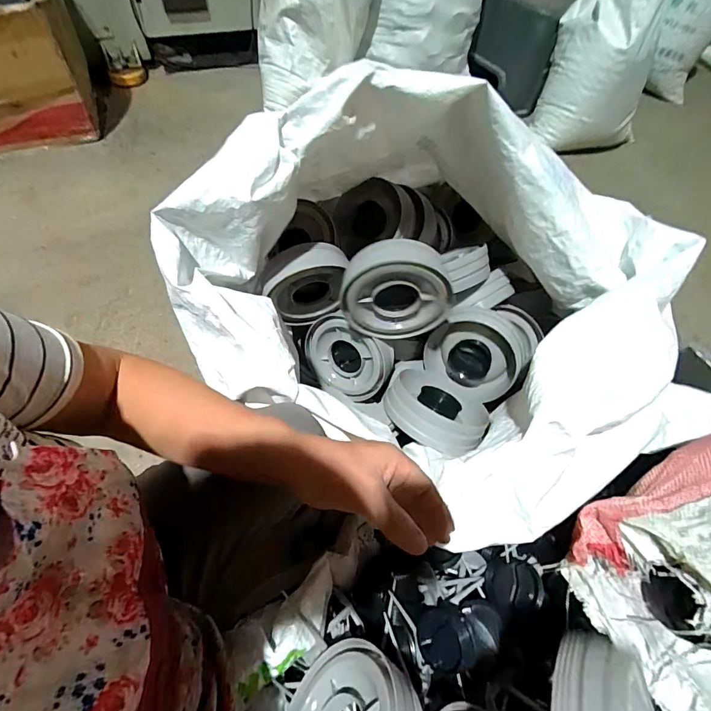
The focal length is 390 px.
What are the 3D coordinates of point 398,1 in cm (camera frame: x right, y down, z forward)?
(13.6, -112.6, 124.4)

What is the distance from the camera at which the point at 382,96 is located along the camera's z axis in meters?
0.442

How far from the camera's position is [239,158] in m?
0.440

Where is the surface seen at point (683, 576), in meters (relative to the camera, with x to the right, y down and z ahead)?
(0.332, 0.224, 0.398)

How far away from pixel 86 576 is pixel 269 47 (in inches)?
70.59

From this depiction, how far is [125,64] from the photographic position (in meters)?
1.644

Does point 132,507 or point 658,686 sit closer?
point 132,507

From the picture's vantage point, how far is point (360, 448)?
0.310 metres

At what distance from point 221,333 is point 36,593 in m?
0.277

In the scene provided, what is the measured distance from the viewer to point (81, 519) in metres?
0.237

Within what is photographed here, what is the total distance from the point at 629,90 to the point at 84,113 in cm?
191.7

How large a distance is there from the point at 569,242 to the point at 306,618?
23.51 inches

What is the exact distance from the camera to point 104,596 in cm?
24.0

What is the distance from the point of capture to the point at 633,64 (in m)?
1.293

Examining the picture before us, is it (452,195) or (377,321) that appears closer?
(377,321)

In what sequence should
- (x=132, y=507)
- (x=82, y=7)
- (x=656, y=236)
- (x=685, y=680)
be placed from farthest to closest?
1. (x=82, y=7)
2. (x=656, y=236)
3. (x=685, y=680)
4. (x=132, y=507)

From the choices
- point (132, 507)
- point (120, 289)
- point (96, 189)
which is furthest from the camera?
point (96, 189)

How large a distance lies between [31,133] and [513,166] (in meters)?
1.608

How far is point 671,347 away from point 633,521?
237 mm

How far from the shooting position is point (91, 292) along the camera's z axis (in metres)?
1.058

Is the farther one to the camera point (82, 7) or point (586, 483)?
point (82, 7)

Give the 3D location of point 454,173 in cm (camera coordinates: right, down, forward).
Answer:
(16.3, -30.0, 64.7)

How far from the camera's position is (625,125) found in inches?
59.83
